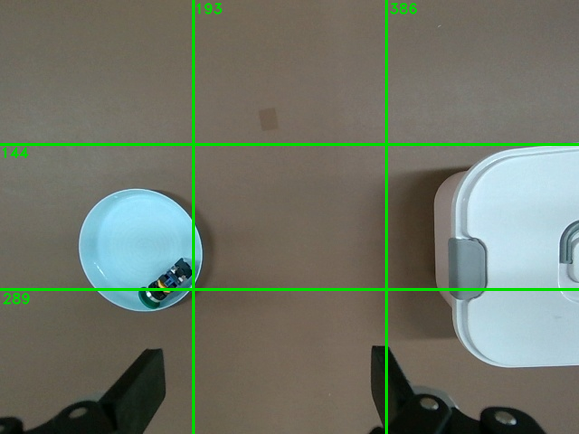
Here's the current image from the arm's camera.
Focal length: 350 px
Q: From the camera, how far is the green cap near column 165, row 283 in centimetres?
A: 49.8
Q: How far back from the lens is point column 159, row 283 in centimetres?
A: 49.8
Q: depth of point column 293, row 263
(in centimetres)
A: 52.8
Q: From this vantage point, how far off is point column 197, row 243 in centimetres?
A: 52.1
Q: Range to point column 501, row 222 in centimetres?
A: 35.5
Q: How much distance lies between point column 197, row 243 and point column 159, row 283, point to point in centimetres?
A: 7.7
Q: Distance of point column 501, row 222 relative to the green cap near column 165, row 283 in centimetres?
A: 42.9
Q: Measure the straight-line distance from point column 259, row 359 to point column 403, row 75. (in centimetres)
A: 47.4
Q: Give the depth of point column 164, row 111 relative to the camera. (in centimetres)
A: 50.6
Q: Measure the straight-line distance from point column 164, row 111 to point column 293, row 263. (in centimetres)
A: 29.2
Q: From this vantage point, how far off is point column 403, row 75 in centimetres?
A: 48.8
